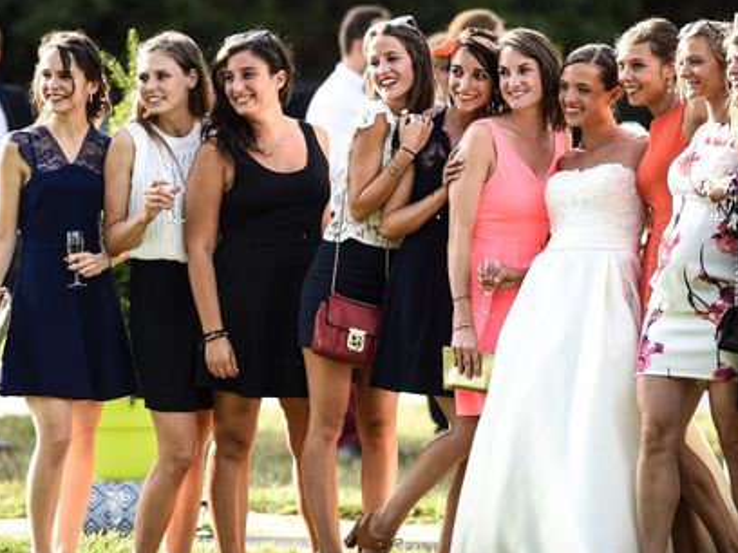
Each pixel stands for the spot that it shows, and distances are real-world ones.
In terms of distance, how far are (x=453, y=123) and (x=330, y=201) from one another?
50cm

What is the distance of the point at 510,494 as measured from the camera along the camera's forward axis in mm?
13352

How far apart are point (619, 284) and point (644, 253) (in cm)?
27

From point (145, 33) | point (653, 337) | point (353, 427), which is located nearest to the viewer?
point (653, 337)

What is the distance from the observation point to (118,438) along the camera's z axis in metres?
17.4

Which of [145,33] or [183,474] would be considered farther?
[145,33]

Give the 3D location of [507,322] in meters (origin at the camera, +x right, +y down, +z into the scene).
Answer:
(0.45, 0.15, 13.55)

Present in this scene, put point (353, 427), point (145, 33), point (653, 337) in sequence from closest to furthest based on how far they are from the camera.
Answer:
point (653, 337), point (353, 427), point (145, 33)

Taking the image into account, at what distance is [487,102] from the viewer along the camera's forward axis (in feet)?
46.3

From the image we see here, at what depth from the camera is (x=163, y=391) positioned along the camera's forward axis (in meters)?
13.6

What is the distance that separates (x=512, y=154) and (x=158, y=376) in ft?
4.55

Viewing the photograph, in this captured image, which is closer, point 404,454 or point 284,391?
point 284,391

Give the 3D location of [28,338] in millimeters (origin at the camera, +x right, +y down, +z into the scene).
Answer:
(-1131, 207, 13681)

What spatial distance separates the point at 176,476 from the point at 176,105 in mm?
1273

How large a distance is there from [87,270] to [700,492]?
7.08 feet

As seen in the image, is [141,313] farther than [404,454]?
No

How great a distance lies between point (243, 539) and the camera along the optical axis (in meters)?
14.0

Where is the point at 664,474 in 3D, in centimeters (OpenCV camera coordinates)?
(93, 62, 1292)

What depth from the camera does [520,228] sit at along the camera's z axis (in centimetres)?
1381

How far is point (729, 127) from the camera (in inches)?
512

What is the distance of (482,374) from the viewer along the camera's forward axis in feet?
44.2

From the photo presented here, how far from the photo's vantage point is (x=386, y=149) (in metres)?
13.8

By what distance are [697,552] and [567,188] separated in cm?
128
